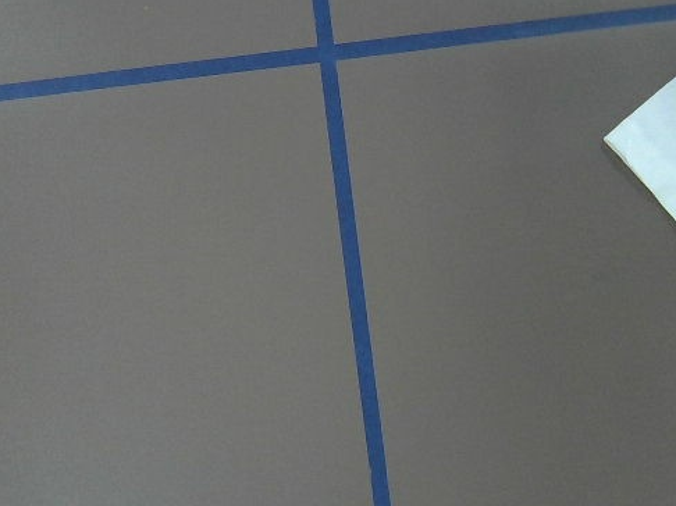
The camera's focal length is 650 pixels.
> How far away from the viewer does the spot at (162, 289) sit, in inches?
Approximately 15.1 in
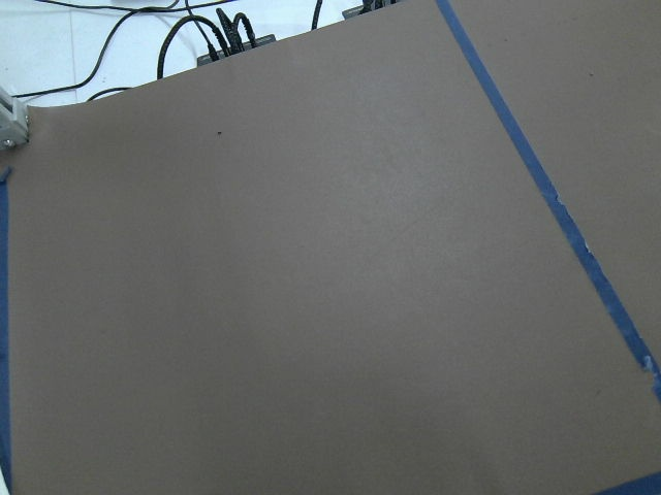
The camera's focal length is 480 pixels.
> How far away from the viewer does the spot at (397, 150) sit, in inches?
Approximately 14.4 in
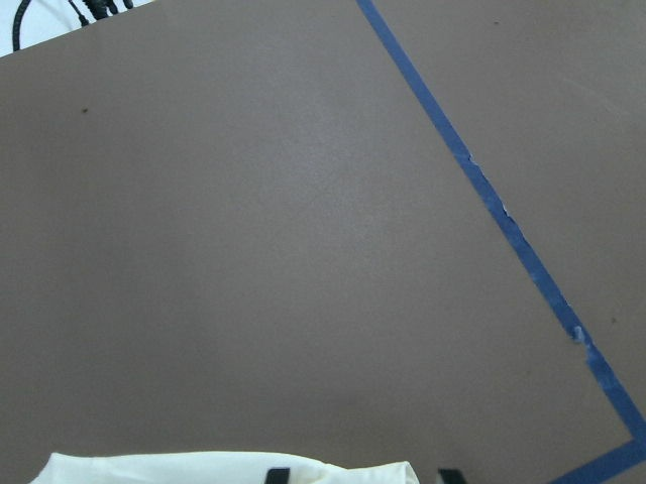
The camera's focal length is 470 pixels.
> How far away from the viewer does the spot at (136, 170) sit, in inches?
Approximately 11.9 in
